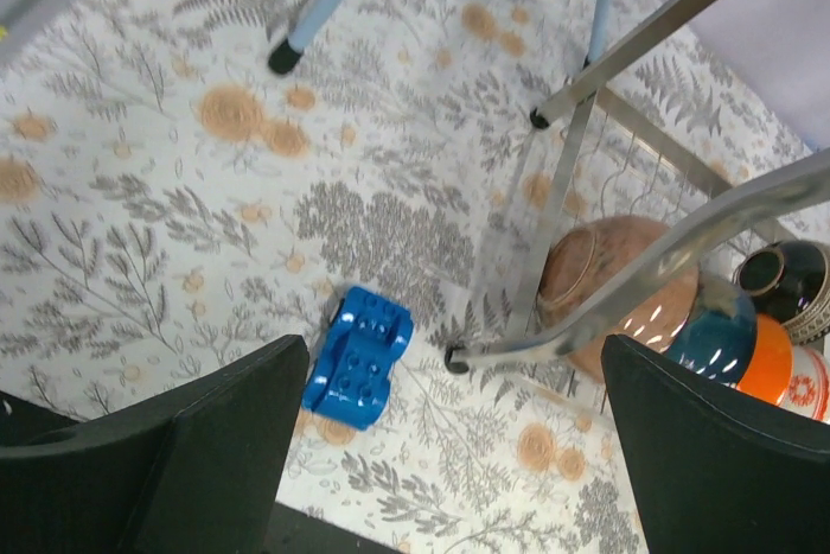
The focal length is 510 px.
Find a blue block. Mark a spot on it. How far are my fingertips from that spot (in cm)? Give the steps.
Where the fingertips would meet: pixel (457, 339), depth: about 14.9 cm
Blue block: pixel (369, 333), depth: about 37.0 cm
Forward = object depth - fingertip depth = 37.0 - 14.9 = 22.1 cm
Right of the fingertips: about -6.7 cm
Down from the fingertips: about 2.4 cm
Distance = sqrt(forward^2 + right^2 + down^2) = sqrt(22.1^2 + (-6.7)^2 + 2.4^2) = 23.2 cm
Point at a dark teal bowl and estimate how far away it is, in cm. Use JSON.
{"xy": [712, 349], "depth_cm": 35.7}
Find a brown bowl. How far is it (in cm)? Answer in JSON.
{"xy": [604, 244], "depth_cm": 34.3}
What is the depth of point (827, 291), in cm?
46.1
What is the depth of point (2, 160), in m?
0.309
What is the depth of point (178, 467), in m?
0.081
